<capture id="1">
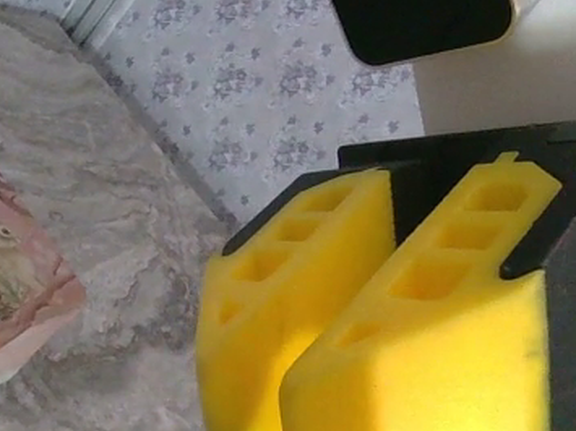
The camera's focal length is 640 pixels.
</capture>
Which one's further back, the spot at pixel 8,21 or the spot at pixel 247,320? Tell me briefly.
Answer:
The spot at pixel 8,21 is more distant.
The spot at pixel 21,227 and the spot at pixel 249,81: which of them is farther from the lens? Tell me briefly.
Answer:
The spot at pixel 249,81 is the farther one.
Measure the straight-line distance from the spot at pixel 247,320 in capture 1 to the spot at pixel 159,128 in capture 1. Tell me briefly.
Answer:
Somewhere around 76.0cm.
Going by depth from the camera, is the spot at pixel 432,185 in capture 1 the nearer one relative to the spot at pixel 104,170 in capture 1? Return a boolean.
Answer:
True
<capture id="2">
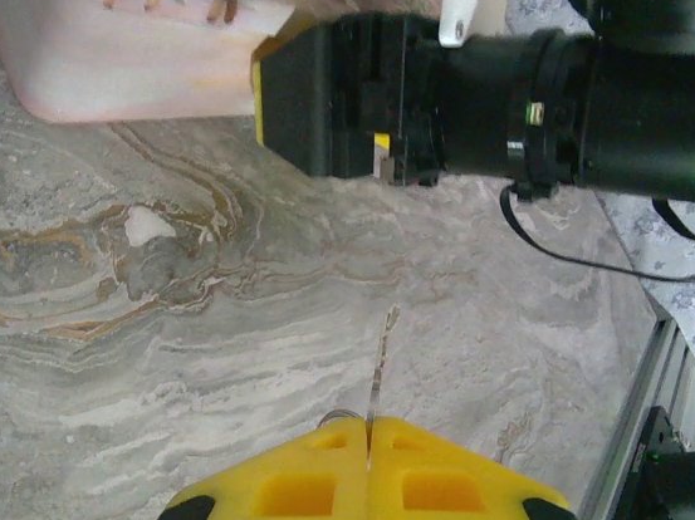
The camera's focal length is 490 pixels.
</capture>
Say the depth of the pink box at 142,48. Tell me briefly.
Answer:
The pink box at 142,48 sits about 17.6cm away.
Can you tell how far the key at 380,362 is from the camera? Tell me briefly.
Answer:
The depth is 27.6cm.
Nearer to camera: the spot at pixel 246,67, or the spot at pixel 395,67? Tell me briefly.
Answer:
The spot at pixel 395,67, it seems.
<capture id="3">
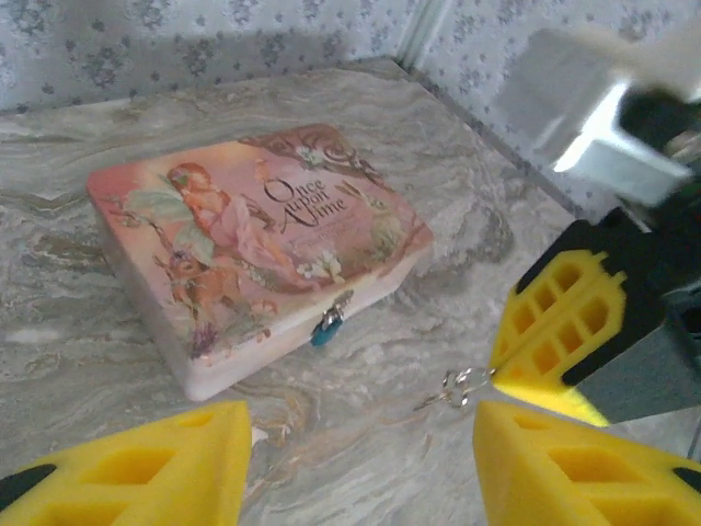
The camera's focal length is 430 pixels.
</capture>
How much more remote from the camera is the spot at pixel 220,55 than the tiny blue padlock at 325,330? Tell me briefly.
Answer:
That's about 20.3cm.
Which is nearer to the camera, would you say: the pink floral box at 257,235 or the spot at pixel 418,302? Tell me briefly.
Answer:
I'd say the pink floral box at 257,235.
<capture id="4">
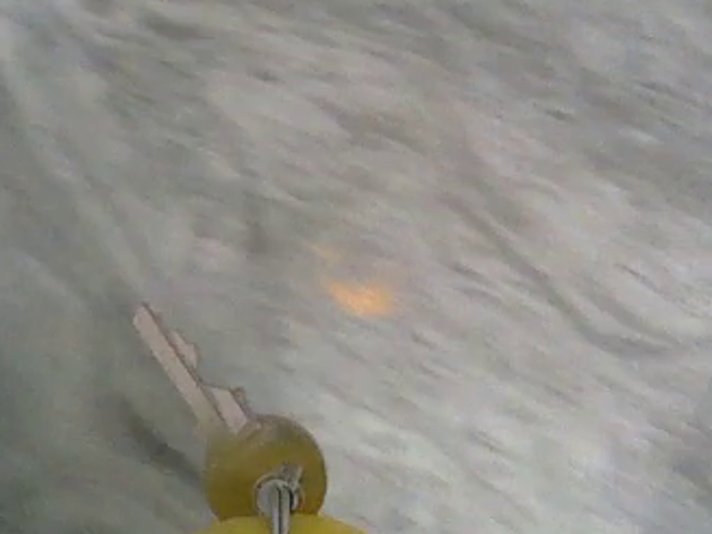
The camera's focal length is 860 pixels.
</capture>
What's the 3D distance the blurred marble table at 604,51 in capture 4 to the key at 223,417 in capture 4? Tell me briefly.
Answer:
About 6.8cm.
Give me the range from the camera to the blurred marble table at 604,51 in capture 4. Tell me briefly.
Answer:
About 11.3cm.
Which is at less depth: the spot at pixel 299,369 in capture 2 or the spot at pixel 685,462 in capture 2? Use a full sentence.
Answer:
It looks like the spot at pixel 299,369 in capture 2 is nearer.
